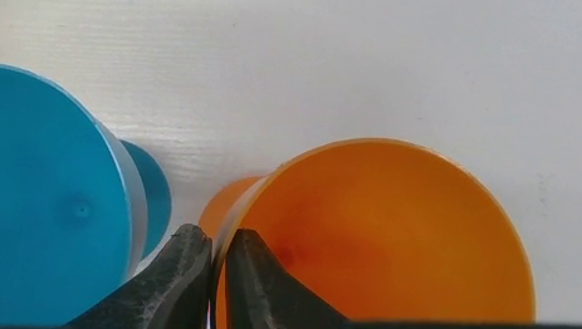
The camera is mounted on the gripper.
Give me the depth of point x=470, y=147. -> about 0.329 m
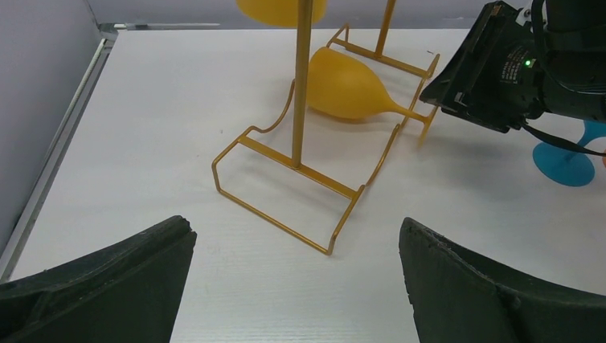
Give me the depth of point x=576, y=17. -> about 0.218 m
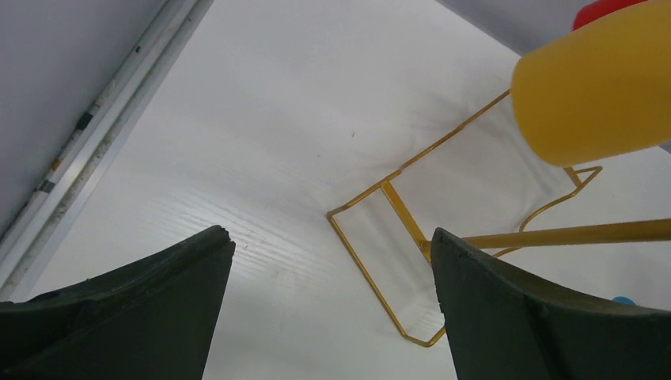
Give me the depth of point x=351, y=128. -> about 0.388 m
